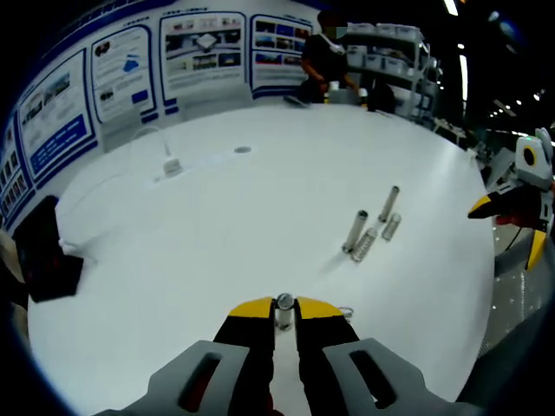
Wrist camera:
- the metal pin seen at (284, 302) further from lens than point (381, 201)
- No.
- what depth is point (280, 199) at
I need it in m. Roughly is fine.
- 0.28 m.
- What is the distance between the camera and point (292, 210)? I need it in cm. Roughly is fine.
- 26 cm.
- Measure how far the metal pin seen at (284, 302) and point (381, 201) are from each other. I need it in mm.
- 251 mm.
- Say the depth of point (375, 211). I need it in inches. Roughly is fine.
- 10 in.
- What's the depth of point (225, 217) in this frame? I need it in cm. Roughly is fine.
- 24 cm.
